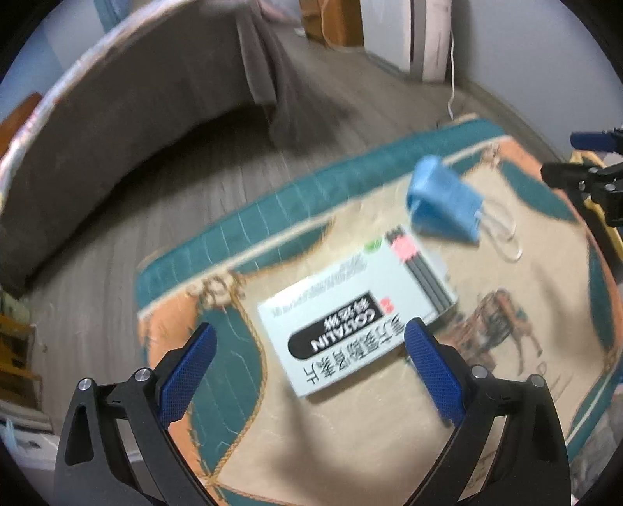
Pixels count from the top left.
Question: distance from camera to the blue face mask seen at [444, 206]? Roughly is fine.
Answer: Close to 16cm.

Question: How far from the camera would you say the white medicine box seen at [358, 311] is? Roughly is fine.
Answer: About 15cm from the camera.

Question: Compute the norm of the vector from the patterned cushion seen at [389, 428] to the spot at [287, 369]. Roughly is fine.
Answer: The distance is about 9cm.

